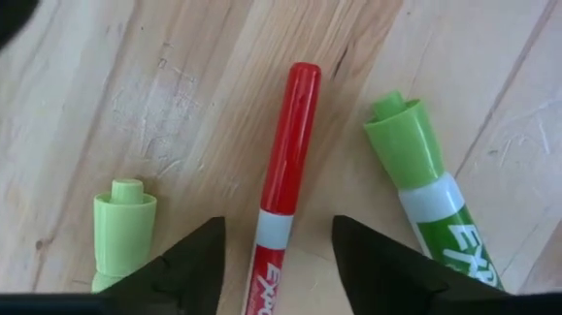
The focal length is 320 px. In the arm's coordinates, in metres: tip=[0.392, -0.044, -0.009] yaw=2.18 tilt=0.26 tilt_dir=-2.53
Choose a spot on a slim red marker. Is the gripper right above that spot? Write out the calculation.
Slim red marker: pixel (275, 203)
Spot straight below the gripper: (282, 232)
Error right in the image ≈ -0.004 m
Error up in the image ≈ 0.012 m
Image right, in the arm's axes = (cos(yaw), sin(yaw)) = (cos(2.18), sin(2.18)) = (-0.572, 0.820)
Image up, in the arm's axes = (-sin(yaw), cos(yaw)) = (-0.820, -0.572)
Move = error right × image right + error up × image up = -0.004 × (-0.572, 0.820) + 0.012 × (-0.820, -0.572) = (-0.008, -0.010) m
New position = tip + move = (0.392, -0.044) + (-0.008, -0.010) = (0.384, -0.054) m
Length of the move = √((-0.008)² + (-0.010)²) = 0.013 m
Lined up (within 0.02 m)? 0.013 < 0.02, so yes
